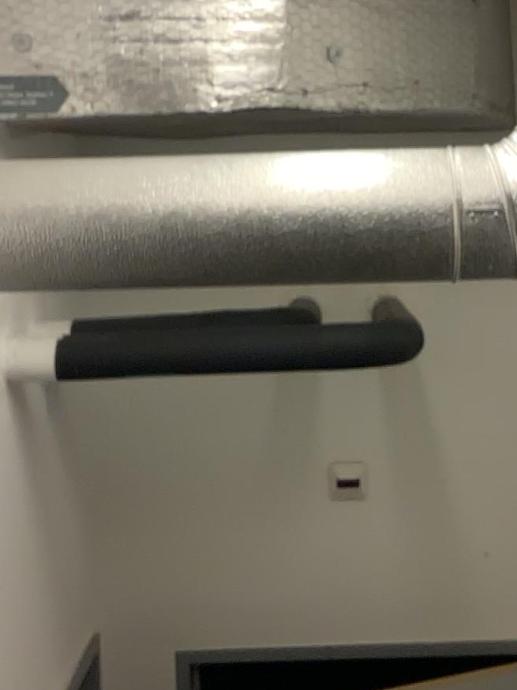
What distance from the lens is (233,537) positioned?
3.03 metres

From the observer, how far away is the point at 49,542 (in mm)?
2634

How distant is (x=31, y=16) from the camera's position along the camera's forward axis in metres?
2.10

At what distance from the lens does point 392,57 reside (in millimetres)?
2224

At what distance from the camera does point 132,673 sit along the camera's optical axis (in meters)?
3.06

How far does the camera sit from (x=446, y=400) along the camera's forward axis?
9.78 ft

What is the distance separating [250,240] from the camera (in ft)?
4.37

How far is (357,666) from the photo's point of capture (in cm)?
289

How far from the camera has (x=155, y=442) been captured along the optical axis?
3.00 m

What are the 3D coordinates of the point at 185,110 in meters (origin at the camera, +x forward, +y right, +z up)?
(2.11, -0.12, 0.39)
